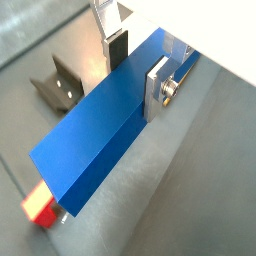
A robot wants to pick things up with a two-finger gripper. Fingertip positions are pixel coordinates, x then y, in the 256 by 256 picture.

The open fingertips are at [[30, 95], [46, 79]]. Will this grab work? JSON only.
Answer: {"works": false, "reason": "off_balance"}

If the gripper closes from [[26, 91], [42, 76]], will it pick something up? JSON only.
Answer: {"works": false, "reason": "slips"}

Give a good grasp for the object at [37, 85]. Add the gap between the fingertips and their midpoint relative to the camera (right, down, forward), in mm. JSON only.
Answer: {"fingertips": [[44, 112], [61, 92]], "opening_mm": 63, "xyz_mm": [-198, -53, 428]}

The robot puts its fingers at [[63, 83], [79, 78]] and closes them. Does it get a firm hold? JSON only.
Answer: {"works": true}

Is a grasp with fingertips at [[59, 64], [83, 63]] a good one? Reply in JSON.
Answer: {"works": false, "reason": "finger_hits_object"}

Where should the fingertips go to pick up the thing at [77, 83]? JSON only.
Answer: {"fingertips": [[64, 86], [73, 70]]}

